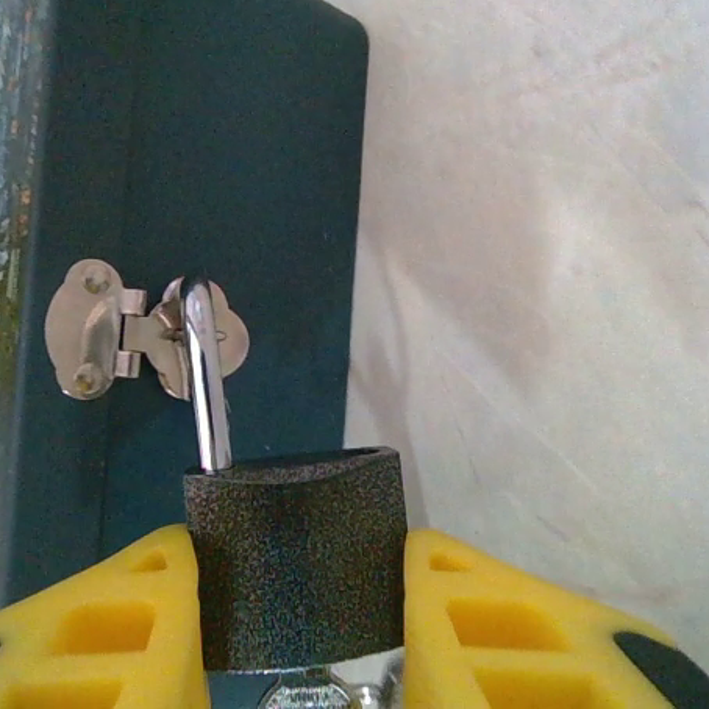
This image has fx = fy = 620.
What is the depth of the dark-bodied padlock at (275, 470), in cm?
8.6
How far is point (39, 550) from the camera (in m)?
0.096
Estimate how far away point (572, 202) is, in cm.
10.5
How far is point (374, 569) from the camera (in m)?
0.081
